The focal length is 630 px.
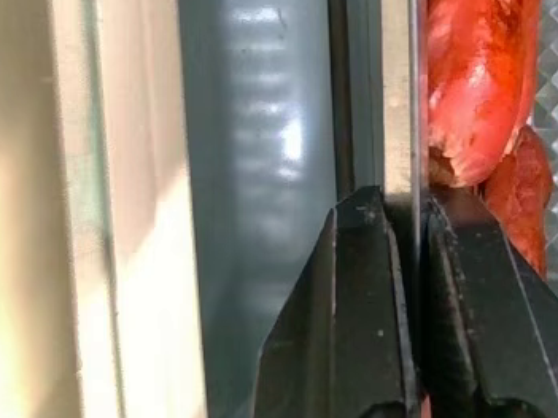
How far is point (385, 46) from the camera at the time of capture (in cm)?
8.1

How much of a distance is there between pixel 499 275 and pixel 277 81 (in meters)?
0.220

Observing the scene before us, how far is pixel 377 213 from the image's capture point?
80 mm

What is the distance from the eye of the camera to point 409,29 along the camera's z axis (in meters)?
0.079

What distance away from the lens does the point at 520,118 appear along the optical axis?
9.2 cm

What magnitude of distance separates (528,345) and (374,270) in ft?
0.059

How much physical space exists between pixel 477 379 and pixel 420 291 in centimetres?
2.1

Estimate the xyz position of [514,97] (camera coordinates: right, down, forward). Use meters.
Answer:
(0.034, -0.016, 0.087)

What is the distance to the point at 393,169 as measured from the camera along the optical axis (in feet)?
0.268

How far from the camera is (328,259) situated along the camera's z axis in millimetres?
73

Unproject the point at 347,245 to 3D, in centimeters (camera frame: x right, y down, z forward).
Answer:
(0.8, 0.4, 7.4)

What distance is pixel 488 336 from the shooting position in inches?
2.47

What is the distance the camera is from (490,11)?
8.5 cm

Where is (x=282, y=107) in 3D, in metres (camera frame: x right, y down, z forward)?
(0.002, -0.046, 0.283)

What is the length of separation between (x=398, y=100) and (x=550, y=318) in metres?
0.033

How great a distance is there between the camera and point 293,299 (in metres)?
0.071
